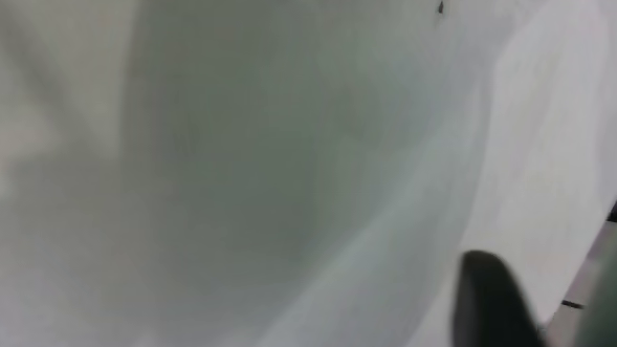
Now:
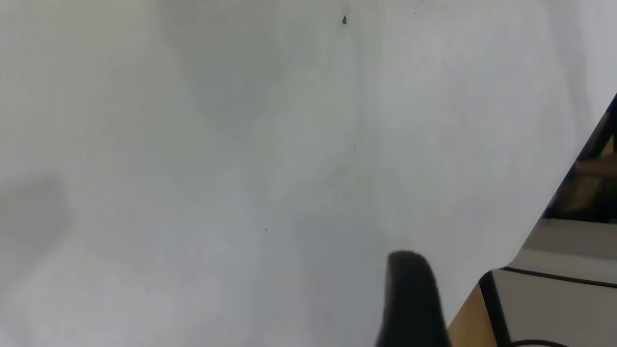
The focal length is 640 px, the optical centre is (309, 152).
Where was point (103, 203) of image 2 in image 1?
[45, 331]
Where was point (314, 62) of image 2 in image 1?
[395, 65]
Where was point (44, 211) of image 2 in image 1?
out of view
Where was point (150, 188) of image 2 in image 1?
[134, 288]
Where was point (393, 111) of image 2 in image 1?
[474, 134]
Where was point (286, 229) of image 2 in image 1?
[330, 318]
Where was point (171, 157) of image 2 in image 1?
[175, 230]
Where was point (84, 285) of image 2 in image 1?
out of view
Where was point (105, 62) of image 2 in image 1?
[71, 62]
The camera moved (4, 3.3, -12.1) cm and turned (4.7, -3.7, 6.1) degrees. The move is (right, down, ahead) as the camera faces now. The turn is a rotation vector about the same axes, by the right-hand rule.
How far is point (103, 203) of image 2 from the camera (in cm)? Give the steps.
Match in image 1: (45, 331)
Lens distortion: small
Corrected for the turn = (45, 331) rotated by (-4.7, 3.7, -6.1) degrees = (109, 409)
Parallax in y = 409 − 203 = 206 px
Pixels from centre = 409 − 152 = 257 px
Depth = (focal length × move down − pixels from centre × move ahead) ÷ parallax = (640 × 3.3 − 257 × (-12.1)) ÷ 206 = (2112 − (-3109.7)) ÷ 206 = 5221.7 ÷ 206 = 25.3 cm
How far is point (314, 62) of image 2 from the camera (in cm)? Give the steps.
Match in image 1: (395, 65)
Lens distortion: small
Corrected for the turn = (395, 65) rotated by (-4.7, 3.7, -6.1) degrees = (430, 106)
Parallax in x = 430 − 314 = 116 px
Pixels from centre = 430 − 309 = 121 px
Depth = (focal length × move right − pixels from centre × move ahead) ÷ parallax = (640 × 4 − 121 × (-12.1)) ÷ 116 = (2560 − (-1464.1)) ÷ 116 = 4024.1 ÷ 116 = 34.7 cm
